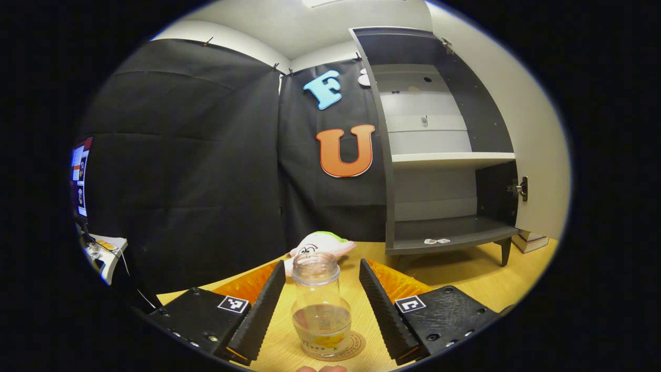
1. I'd like the distance from the camera to the grey cabinet at 444,155.
~260 millimeters
2. how far between the grey cabinet at 444,155 and pixel 403,220
~331 millimeters
3. Does pixel 418,175 or pixel 249,246 sit farther from the camera?
pixel 249,246
4. Distance of pixel 361,212 from the lens?
~733 millimeters
